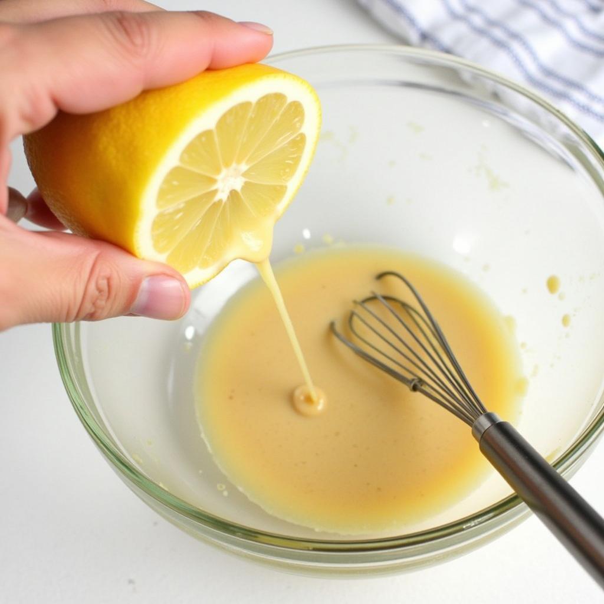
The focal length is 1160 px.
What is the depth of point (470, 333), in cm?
38.5
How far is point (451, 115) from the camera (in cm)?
40.0
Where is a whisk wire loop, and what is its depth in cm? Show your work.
Position in the image: (410, 350)
Opposite edges: (355, 301), (479, 415)
Span in pixels = sqrt((479 - 355)**2 + (415 - 301)**2) = 168 px
Actual span ~ 5.5 cm
Depth = focal length * actual span / span in pixels = 1160 * 5.5 / 168 = 38.0 cm
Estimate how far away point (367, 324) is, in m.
0.390
